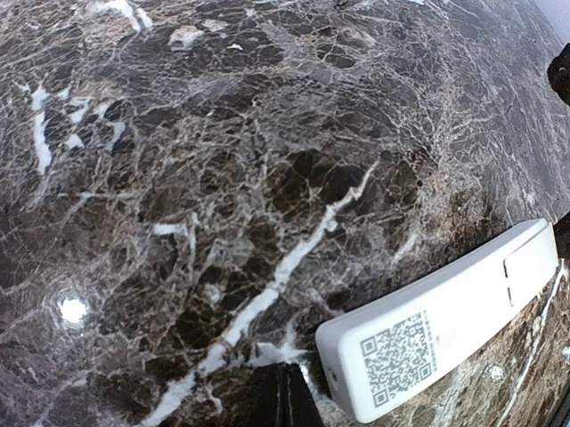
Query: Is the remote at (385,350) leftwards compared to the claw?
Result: No.
